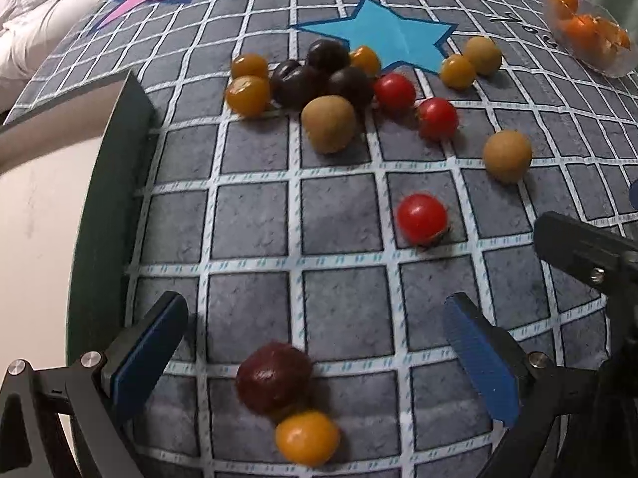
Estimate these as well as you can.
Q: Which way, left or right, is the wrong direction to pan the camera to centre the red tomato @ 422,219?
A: left
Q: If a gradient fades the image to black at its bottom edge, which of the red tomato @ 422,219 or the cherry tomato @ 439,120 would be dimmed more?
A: the red tomato
